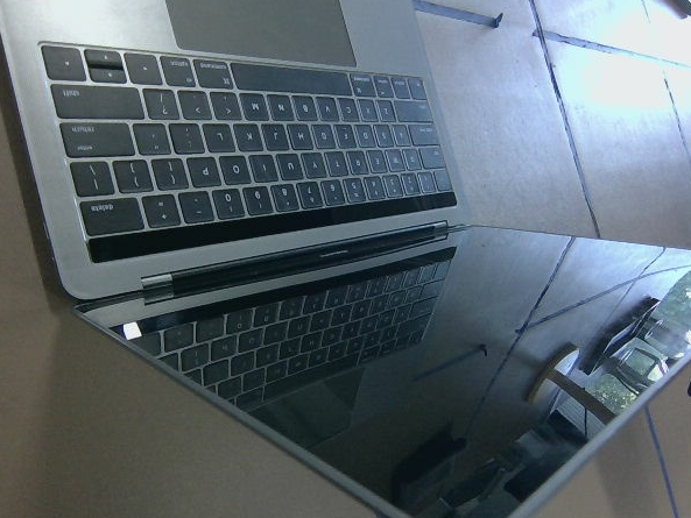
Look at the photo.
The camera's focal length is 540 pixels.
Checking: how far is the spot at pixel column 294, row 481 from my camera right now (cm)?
about 29.7 centimeters

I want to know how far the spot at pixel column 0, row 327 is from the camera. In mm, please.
about 225 millimeters

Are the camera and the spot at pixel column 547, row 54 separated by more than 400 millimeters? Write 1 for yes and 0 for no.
1

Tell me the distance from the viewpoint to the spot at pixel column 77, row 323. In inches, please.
about 9.6 inches

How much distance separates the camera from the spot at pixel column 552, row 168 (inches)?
about 22.1 inches

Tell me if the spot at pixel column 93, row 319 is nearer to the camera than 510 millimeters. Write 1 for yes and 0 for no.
1

